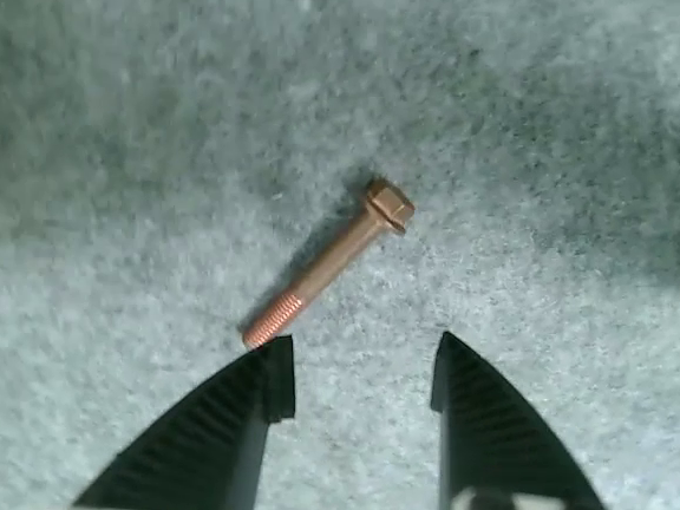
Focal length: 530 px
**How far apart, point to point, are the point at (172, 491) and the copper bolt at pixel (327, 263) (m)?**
0.108 m

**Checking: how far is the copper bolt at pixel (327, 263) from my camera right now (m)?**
0.182 m

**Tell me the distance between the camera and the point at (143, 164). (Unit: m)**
0.165 m

